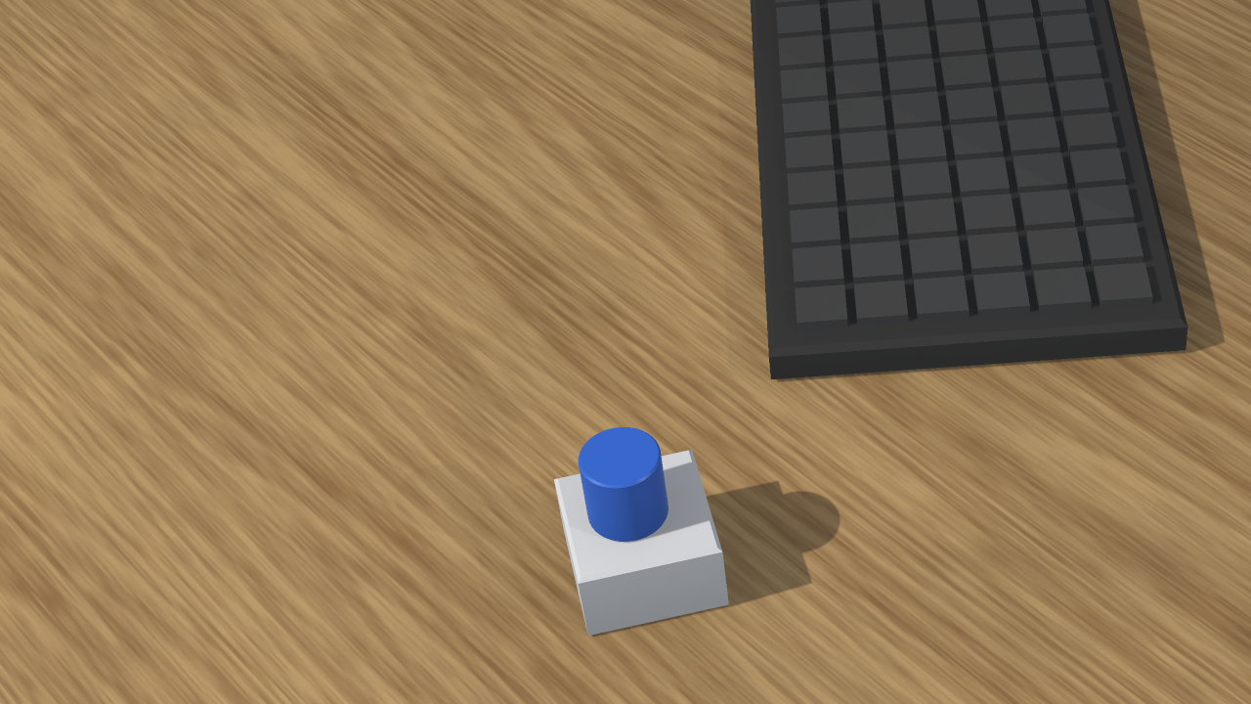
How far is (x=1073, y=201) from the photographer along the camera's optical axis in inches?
29.77

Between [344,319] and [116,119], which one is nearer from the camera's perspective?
[344,319]

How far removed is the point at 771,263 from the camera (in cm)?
75.1

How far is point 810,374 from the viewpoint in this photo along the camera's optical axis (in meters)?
0.728

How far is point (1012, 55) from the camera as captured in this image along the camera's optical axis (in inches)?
31.89

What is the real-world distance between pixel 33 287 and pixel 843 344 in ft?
0.947

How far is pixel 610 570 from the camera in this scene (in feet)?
2.129

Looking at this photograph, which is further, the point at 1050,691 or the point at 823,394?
the point at 823,394

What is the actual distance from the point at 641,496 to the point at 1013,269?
0.538 ft

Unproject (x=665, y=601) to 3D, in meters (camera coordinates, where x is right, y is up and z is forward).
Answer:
(0.011, -0.072, 0.661)

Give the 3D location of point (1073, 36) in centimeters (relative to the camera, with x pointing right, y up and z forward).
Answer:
(15.9, 11.2, 81.4)

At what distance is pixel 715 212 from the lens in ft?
2.602

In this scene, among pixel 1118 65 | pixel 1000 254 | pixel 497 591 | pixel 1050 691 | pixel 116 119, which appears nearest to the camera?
pixel 1050 691

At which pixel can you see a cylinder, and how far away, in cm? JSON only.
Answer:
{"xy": [624, 484], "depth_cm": 63.9}

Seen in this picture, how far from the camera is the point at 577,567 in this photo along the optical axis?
65.2 centimetres

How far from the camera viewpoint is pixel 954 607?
2.162 feet

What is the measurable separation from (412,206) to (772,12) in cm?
15.3

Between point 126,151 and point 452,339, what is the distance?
0.173 m
